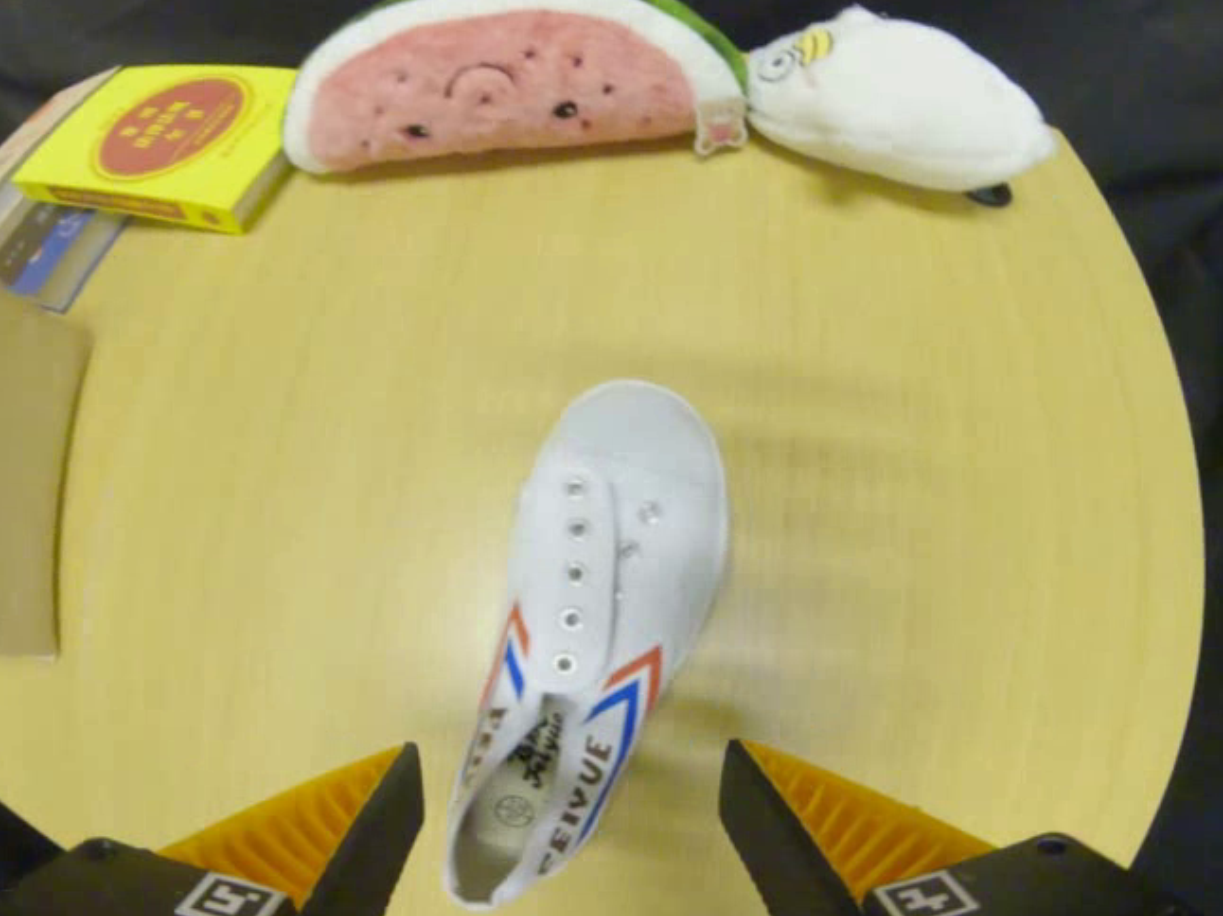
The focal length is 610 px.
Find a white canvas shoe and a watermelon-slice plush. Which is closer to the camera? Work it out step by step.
White canvas shoe: pixel (597, 616), depth ≈ 20.1 cm
Watermelon-slice plush: pixel (512, 76), depth ≈ 24.9 cm
Compare the depths: 20.1 < 24.9
Closer: white canvas shoe
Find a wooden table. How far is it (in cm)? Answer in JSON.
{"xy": [907, 426], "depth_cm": 26.0}
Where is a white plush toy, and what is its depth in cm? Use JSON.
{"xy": [900, 103], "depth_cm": 22.3}
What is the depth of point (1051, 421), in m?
0.255
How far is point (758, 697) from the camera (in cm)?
23.1
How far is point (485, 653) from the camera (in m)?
0.250
